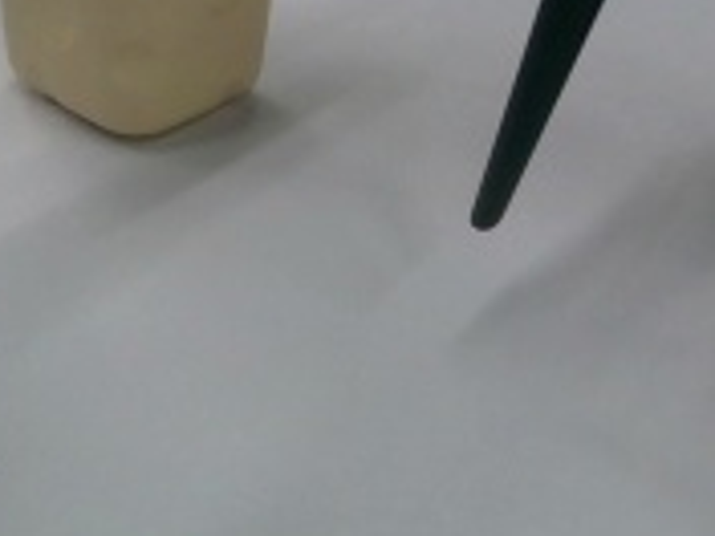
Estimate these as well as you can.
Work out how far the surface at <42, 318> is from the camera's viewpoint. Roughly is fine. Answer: 10 in
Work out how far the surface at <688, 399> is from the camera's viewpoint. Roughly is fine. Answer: 10 in
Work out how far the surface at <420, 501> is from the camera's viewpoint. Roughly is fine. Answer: 9 in
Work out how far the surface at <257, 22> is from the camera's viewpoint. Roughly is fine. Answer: 13 in
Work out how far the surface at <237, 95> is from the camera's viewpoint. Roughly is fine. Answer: 14 in
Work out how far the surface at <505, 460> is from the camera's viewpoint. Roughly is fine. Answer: 9 in
